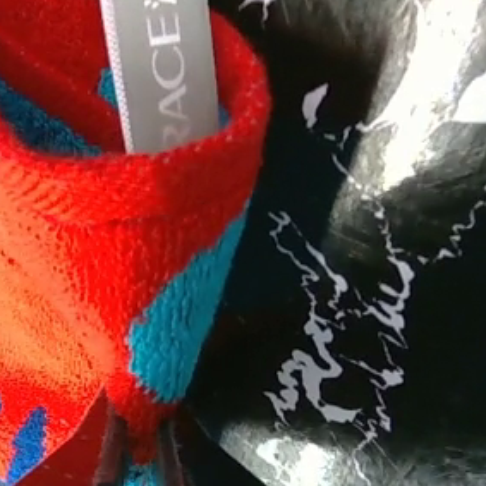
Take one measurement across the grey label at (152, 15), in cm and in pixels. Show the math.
Actual size: about 1.4 cm
Edges: (103, 22), (207, 9)
Size in pixels = sqrt((207 - 103)^2 + (22 - 9)^2) = 105 px
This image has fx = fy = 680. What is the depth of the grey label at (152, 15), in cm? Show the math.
Distance = focal length * actual size / size in pixels = 680 * 1.4 / 105 = 9.1 cm
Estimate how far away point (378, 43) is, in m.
0.08
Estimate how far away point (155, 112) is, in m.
0.09
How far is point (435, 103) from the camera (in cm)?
8.0
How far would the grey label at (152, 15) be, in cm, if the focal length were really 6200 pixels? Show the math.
Distance = focal length * actual size / size in pixels = 6200 * 1.4 / 105 = 82.7 cm
